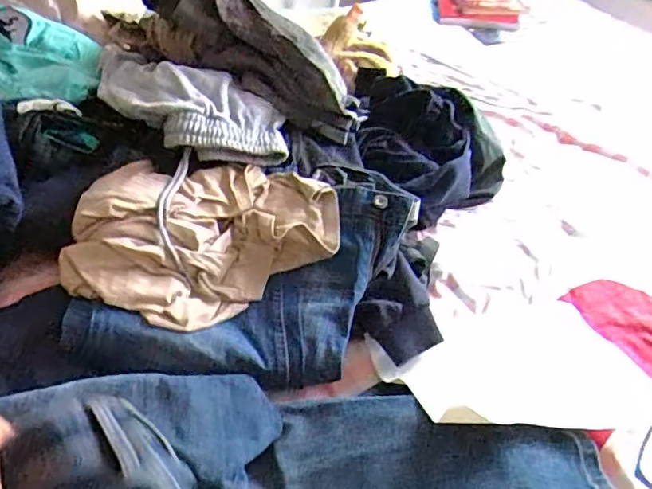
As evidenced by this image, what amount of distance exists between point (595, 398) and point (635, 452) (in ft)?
0.224

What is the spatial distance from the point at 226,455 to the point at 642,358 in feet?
1.779

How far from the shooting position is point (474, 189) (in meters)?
0.891

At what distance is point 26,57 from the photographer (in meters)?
0.823

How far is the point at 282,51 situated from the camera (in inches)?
30.89

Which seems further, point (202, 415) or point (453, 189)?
point (453, 189)

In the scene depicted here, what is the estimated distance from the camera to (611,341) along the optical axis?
73.6cm

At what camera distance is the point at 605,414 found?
0.644 metres

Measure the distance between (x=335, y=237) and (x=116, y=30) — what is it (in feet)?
1.819

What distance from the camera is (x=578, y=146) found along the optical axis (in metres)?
1.111

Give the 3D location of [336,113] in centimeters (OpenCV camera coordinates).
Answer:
(1.5, -18.5, 78.7)

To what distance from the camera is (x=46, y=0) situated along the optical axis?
0.880m

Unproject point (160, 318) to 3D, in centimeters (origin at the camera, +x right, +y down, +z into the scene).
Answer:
(-17.9, 8.0, 60.5)

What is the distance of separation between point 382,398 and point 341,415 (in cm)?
4.7

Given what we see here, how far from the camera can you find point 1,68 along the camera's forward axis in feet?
2.635

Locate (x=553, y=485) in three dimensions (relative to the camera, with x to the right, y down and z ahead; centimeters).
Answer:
(19.7, 20.9, 48.3)

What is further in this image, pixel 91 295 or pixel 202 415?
pixel 91 295

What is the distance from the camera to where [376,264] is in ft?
2.325

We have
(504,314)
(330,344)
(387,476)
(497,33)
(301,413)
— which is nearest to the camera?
(387,476)

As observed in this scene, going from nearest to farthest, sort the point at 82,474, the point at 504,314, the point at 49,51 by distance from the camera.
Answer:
the point at 82,474 → the point at 504,314 → the point at 49,51

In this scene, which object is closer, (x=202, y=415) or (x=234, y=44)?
(x=202, y=415)

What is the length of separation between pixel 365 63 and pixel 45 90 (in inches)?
22.75

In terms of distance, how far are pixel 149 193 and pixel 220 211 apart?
0.282ft
